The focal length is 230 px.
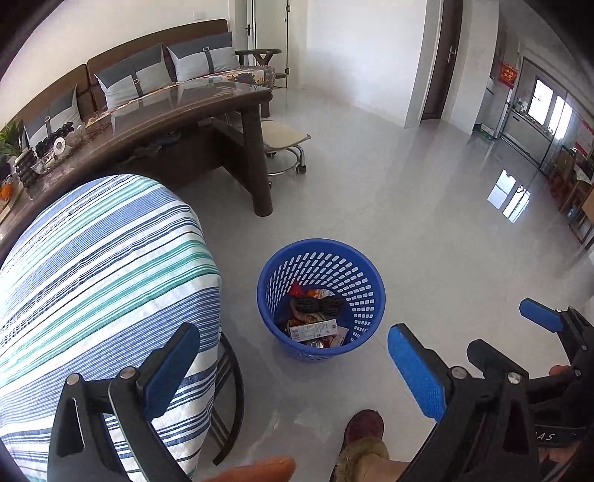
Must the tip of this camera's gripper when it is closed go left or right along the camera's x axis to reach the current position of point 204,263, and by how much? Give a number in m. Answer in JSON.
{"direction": "left", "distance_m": 0.088}

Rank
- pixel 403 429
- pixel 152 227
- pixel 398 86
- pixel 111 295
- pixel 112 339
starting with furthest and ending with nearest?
pixel 398 86, pixel 403 429, pixel 152 227, pixel 111 295, pixel 112 339

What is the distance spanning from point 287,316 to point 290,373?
0.163 metres

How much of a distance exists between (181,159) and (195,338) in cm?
91.3

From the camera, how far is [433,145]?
153.3cm

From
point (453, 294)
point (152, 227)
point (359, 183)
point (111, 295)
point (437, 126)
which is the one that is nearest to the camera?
point (111, 295)

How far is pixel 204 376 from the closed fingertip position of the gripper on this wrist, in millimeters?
96

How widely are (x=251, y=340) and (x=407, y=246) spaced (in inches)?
26.88

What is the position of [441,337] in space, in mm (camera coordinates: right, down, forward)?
(502, 276, 617)

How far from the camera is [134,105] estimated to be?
0.634 m

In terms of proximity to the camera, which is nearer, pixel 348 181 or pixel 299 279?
pixel 299 279

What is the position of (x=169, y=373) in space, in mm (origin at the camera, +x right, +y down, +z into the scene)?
(-49, 46, 71)

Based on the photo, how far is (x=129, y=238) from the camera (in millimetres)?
231

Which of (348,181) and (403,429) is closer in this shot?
(403,429)

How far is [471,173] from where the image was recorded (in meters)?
1.323

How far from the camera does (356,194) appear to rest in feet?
3.322

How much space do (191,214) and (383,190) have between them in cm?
101.6

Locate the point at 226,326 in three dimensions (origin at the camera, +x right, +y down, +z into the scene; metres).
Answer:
(-0.197, 0.208, 0.634)

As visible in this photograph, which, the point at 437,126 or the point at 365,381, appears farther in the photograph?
the point at 437,126

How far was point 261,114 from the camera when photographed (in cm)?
157.4

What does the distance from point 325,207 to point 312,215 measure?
0.079 meters

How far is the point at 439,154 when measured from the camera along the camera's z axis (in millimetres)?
1427

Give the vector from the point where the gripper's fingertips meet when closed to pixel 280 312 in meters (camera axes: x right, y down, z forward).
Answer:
(-0.036, 0.120, 0.486)

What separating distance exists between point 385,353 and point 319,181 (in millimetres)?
810

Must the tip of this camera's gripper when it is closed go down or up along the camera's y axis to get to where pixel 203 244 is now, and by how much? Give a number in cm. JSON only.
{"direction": "up", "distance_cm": 4.8}

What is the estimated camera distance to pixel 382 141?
141.9cm

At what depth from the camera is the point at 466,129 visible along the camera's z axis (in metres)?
1.974
